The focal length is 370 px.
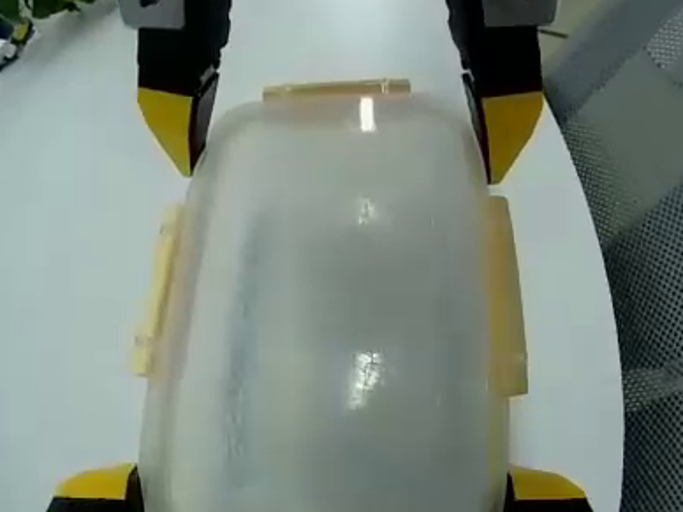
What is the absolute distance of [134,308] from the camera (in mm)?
196

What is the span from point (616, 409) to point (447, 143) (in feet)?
0.505

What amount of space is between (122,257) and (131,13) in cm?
17.0

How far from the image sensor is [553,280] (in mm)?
173

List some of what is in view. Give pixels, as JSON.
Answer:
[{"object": "white table", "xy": [11, 277]}, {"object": "clear plastic food container", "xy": [326, 331]}]

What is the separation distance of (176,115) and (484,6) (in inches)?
4.13

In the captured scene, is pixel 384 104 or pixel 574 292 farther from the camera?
pixel 574 292

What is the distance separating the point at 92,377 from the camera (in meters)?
0.181

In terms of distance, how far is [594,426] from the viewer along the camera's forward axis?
0.138 m

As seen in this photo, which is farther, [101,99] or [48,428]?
[101,99]

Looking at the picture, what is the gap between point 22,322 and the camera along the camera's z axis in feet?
0.680

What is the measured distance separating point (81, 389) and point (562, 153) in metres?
0.339

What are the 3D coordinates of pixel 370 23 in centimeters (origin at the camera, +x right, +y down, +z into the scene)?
(2.6, -21.2, 29.1)

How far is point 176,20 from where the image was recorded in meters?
0.088

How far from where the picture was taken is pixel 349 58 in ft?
0.877

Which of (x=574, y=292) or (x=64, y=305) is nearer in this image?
(x=574, y=292)

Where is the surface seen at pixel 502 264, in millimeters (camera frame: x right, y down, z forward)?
(55, 2, 119)

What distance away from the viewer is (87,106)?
0.312 m
